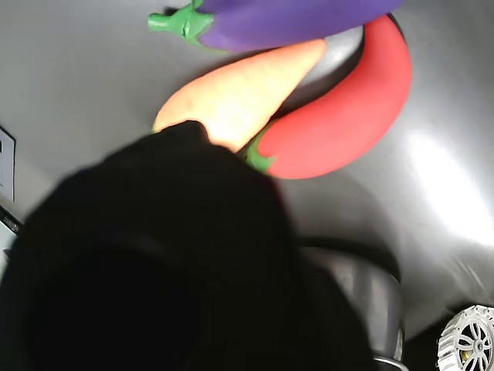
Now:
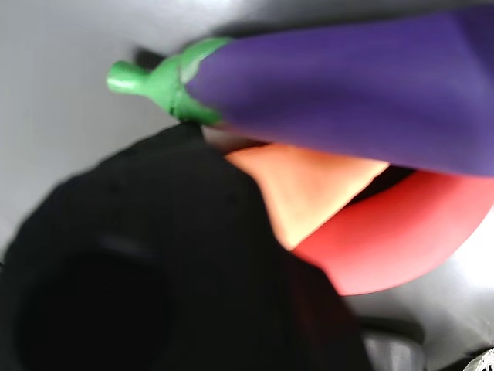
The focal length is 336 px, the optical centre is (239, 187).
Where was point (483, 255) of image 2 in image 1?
[432, 169]
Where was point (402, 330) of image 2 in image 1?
[375, 258]
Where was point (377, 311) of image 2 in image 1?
[346, 228]
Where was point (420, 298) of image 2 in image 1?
[383, 215]
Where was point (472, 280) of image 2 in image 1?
[430, 200]
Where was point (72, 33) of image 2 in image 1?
out of view
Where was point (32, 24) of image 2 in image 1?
out of view
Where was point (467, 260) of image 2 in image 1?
[417, 172]
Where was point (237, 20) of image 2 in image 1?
out of view
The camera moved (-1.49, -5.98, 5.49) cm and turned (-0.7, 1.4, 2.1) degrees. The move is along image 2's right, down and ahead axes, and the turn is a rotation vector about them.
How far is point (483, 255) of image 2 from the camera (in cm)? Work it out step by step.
In image 1: (432, 169)
Lens distortion: too large to triangulate
Depth ≈ 14.5 cm
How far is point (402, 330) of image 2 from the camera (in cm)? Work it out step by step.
In image 1: (375, 258)
Lens distortion: too large to triangulate
Depth ≈ 21.8 cm
